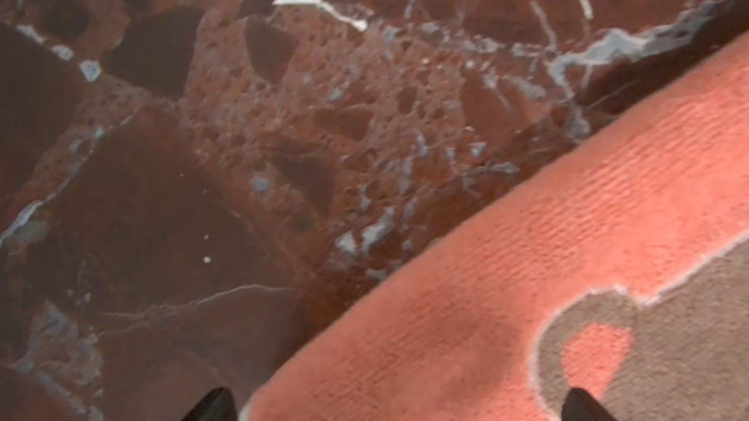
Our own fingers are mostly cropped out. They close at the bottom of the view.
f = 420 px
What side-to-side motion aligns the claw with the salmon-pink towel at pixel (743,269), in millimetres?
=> 98 millimetres right.
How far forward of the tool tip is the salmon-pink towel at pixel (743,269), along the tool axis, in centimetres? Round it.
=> Roughly 3 centimetres.
